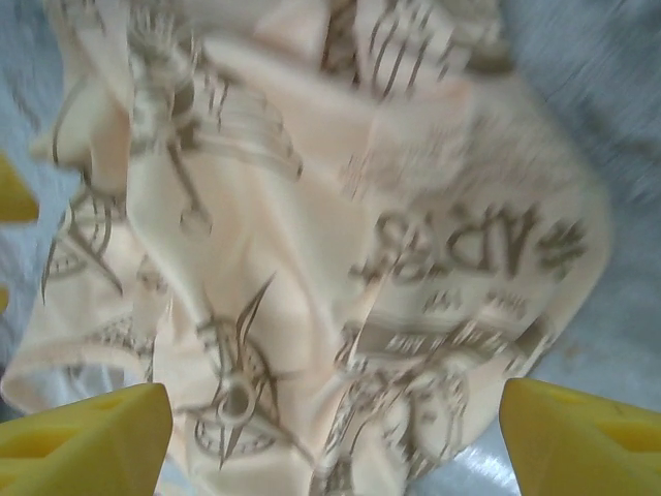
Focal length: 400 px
How far is the fingertip position from the t-shirt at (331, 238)? (in cm) Answer in JSON. -> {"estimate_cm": 8.6}
